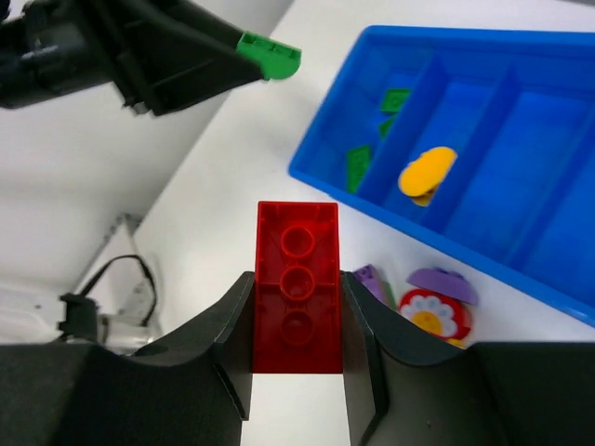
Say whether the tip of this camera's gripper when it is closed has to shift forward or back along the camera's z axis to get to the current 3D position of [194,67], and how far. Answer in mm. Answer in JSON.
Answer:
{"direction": "forward", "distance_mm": 112}

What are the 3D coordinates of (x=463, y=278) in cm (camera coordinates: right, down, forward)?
(15.1, 4.8, 34.5)

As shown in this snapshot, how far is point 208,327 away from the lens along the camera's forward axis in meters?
0.09

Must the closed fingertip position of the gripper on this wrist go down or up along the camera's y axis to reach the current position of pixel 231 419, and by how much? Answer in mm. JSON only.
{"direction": "down", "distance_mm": 24}

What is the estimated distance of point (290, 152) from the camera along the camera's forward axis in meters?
0.57

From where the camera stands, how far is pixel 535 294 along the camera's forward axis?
0.25m

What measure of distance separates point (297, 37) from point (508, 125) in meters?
0.43

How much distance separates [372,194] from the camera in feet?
1.35

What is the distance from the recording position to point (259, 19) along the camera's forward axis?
2.505 feet

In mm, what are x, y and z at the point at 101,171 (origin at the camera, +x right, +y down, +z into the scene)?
(-446, -123, 799)

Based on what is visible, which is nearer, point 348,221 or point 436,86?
point 436,86

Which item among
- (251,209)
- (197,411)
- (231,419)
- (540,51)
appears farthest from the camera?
(251,209)

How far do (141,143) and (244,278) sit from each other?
0.78 metres

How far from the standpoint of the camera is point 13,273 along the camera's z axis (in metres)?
0.84

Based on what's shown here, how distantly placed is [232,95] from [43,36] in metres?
0.50

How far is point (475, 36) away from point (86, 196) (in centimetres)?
81.4

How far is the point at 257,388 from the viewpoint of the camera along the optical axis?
47.5cm

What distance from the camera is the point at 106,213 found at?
86.3 centimetres

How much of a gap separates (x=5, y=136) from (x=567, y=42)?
85.3 cm

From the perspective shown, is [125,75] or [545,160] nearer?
[125,75]

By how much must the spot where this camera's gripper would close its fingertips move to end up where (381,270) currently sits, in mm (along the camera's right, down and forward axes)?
(91, 28, 268)

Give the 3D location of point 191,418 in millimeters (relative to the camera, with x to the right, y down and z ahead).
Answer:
(-19, 32, 60)

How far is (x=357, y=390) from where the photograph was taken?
0.308 feet

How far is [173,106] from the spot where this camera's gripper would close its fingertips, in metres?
0.19

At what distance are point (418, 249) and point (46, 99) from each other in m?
0.37

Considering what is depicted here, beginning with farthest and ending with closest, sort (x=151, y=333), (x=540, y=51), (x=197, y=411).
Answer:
1. (x=151, y=333)
2. (x=540, y=51)
3. (x=197, y=411)

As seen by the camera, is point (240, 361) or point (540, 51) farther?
point (540, 51)
